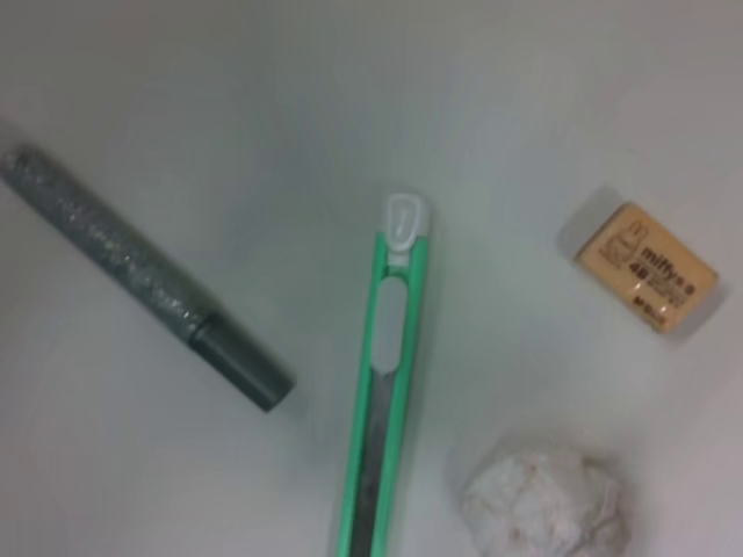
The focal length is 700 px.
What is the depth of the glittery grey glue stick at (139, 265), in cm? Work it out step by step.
Actual span ≈ 1.6 cm
Opposite edges: (122, 285), (156, 247)
Apparent span = √((156 - 122)² + (285 - 247)²) = 51 px
Depth = focal length · actual span / apparent span = 700 · 1.6 / 51 = 22.0 cm
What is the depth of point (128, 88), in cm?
22.4
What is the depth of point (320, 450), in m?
0.220
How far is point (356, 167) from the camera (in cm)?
21.5
